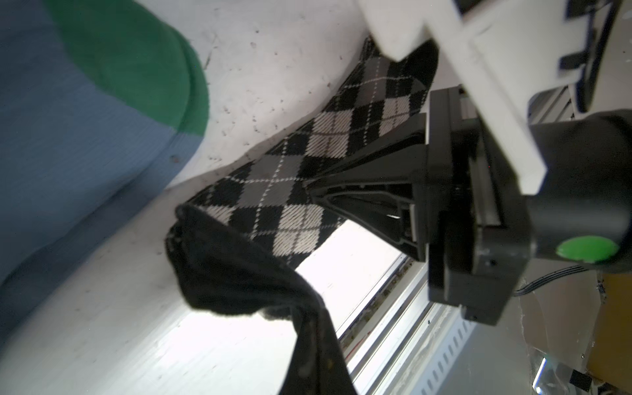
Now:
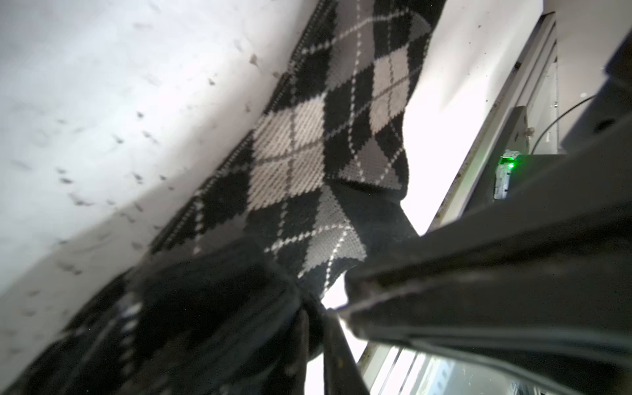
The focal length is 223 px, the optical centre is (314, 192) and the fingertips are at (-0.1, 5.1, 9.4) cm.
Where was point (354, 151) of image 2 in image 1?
[366, 144]
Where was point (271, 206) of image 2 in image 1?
[316, 157]
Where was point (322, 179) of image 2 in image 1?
[345, 153]
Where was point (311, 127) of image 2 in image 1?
[344, 124]
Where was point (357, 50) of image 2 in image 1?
[374, 91]
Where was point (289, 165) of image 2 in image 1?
[328, 140]
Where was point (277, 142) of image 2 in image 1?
[325, 126]
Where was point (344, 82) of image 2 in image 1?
[364, 105]
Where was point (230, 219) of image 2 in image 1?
[296, 155]
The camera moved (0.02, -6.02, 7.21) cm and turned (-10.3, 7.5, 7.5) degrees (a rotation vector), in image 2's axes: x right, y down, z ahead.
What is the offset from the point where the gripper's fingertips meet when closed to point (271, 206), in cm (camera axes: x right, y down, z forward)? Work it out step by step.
In image 1: (316, 157)
Lens distortion: small
With the camera's turn undone = (316, 157) rotated by (10.3, -7.5, -7.5) degrees = (278, 116)
Shift in y = 116 - 206 = -90 px
Pixels from centre = 116 - 192 = -76 px
Depth = (focal length × move down - pixels from centre × move ahead) / shift = (223 × (-6.02) - (-76) × 7.21) / (-90) = (-1342.46 - (-547.96)) / (-90) = -794.5 / (-90) = 8.8 cm
Right of the camera = (x - centre x) × depth / focal length = (271 - 314) × 8.8 / 223 = -1.7 cm
Down from the camera = (y - centre y) × depth / focal length = (206 - 192) × 8.8 / 223 = 0.6 cm
From the fingertips = (right, down, depth) - fingertips = (-1.7, 0.6, 8.8) - (-0.1, 5.1, 9.4) = (-1.6, -4.5, -0.6) cm
Between the fingers? no
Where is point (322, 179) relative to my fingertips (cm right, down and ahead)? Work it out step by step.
In image 1: (345, 153)
Lens distortion: small
With the camera's turn undone = (345, 153) rotated by (10.3, -7.5, -7.5) degrees = (308, 108)
Shift in y = 108 - 179 = -71 px
Pixels from centre = 108 - 192 = -84 px
Depth = (focal length × move down - pixels from centre × move ahead) / shift = (223 × (-6.02) - (-84) × 7.21) / (-71) = (-1342.46 - (-605.64)) / (-71) = -736.82 / (-71) = 10.4 cm
Right of the camera = (x - centre x) × depth / focal length = (322 - 314) × 10.4 / 223 = 0.4 cm
Down from the camera = (y - centre y) × depth / focal length = (179 - 192) × 10.4 / 223 = -0.6 cm
From the fingertips = (right, down, depth) - fingertips = (0.4, -0.6, 10.4) - (-0.1, 5.1, 9.4) = (0.5, -5.7, 1.0) cm
Between the fingers? no
